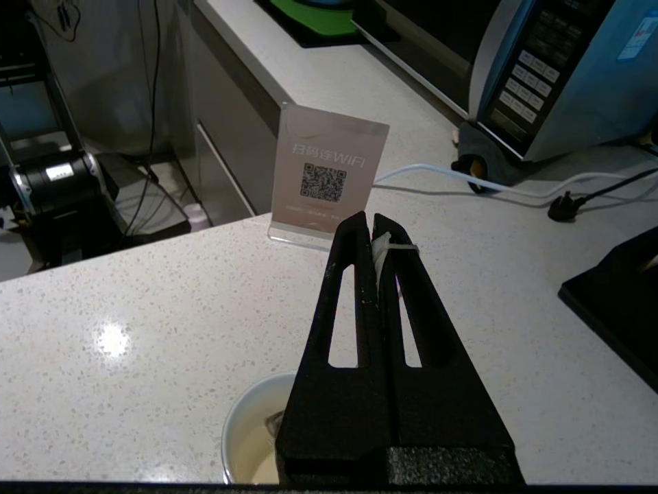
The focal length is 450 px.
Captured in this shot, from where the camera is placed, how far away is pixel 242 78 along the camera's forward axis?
35.41 inches

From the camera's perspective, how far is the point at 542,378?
433 mm

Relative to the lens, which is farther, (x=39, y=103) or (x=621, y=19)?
(x=39, y=103)

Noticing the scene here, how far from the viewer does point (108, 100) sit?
4.675 ft

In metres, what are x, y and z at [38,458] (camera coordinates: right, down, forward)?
(-0.211, 0.153, 0.319)

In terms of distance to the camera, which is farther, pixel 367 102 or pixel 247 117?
pixel 247 117

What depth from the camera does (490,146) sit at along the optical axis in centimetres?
62.9

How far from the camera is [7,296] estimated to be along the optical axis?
395mm

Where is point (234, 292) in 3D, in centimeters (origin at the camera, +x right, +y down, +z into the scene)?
(-9.3, 4.5, 43.9)

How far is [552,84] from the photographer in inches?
21.76

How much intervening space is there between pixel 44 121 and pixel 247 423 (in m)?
1.39

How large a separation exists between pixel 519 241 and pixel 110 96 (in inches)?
53.39

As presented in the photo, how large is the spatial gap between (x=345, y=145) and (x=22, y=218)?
1127mm

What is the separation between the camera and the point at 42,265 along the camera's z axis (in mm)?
1098

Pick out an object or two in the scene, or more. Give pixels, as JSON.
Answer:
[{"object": "tea bag tag", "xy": [384, 249]}]

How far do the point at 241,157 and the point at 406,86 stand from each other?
43.1 centimetres

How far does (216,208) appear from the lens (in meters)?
1.39
